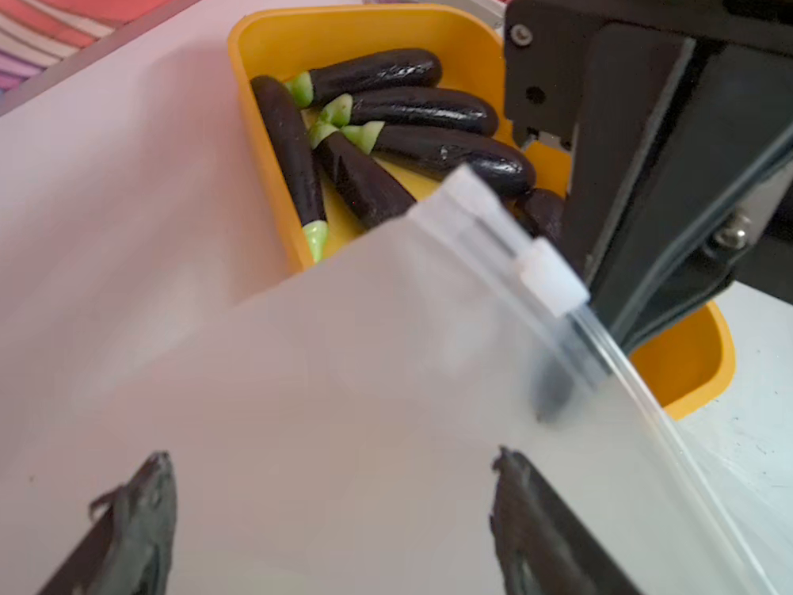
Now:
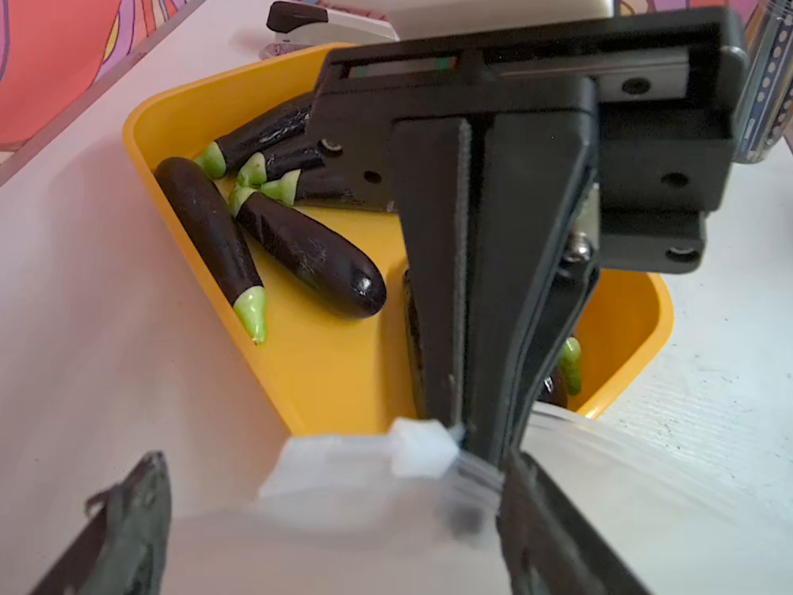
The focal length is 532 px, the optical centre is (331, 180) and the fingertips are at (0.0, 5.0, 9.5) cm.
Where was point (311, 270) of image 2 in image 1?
[377, 221]
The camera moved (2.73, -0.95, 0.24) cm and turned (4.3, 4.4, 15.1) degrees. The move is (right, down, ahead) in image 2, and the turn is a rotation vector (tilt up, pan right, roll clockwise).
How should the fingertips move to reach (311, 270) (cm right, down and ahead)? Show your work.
Same point in image 1: (377, 221)
Lens distortion: small
Corrected for the turn = (377, 221) rotated by (-4.3, -4.4, -15.1) degrees = (351, 253)
Disparity in x = 351 - 311 = 40 px
Pixels from centre = 351 - 331 = 20 px
Depth = (focal length * move right - pixels from centre * move ahead) / disparity = (532 * 2.73 - 20 * 0.24) / 40 = (1452.36 - 4.8) / 40 = 1447.56 / 40 = 36.2 cm
Right of the camera ~ -1.4 cm
Down from the camera ~ 5.8 cm
Offset = (right, down, depth) - fingertips = (-1.4, 5.8, 36.2) - (0.0, 5.0, 9.5) = (-1.4, 0.8, 26.7) cm
Between the fingers? no
